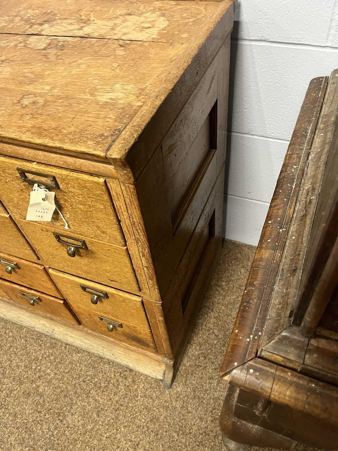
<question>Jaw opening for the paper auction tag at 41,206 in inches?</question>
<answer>1.7 in</answer>
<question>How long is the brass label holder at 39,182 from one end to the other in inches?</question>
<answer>2.8 in</answer>
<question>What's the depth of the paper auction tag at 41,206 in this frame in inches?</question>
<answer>27.8 in</answer>
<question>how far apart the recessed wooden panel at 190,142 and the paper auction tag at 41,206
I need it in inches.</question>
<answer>11.9 in</answer>
